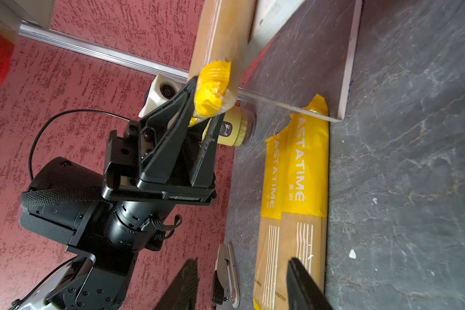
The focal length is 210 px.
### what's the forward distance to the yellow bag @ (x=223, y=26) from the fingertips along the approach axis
8.3 centimetres

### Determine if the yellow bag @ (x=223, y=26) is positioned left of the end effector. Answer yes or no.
yes

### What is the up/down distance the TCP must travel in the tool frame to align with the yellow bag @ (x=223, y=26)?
9.4 centimetres up

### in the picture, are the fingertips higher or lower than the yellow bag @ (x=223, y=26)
lower

